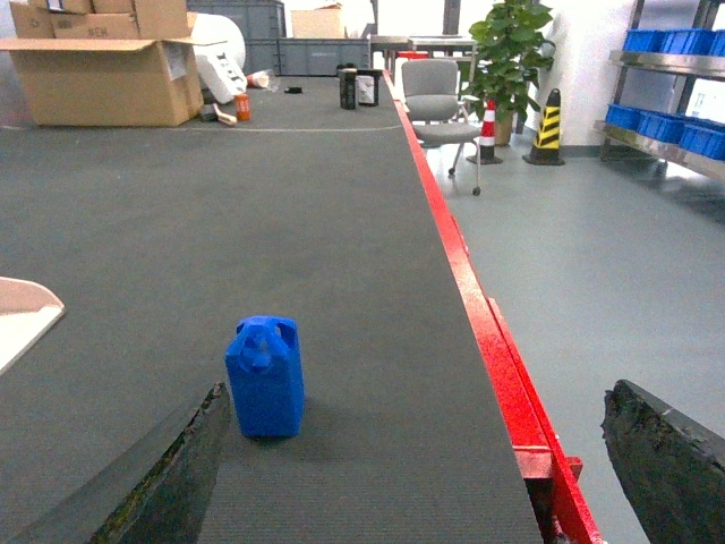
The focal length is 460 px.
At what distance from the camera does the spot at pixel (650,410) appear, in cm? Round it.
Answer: 10 centimetres
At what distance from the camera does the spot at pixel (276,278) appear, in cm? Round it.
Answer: 58 centimetres
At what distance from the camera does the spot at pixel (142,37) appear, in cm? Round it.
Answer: 131 centimetres
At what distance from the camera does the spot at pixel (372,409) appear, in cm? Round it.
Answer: 38 centimetres
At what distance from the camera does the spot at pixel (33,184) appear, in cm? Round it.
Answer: 92 centimetres
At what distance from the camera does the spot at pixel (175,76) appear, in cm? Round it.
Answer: 141 centimetres
